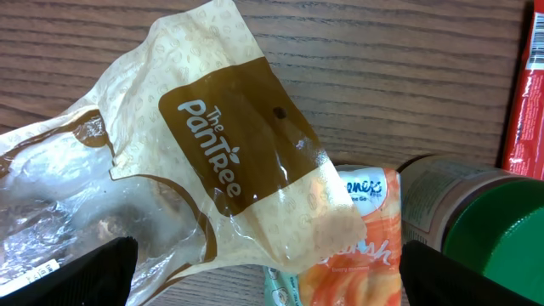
Operator: Does the TCP fall short of the green-lidded jar after 50 mm along its heading?
1) Yes
2) No
Robot: 2)
Operator: How far does the hand need to go straight ahead to be even with the red package @ <524, 158>?
1) 84 mm
2) 48 mm
3) 28 mm
Robot: 1)
Operator: Does the green-lidded jar lie left or right of the jaws?
1) left
2) right
Robot: 2)
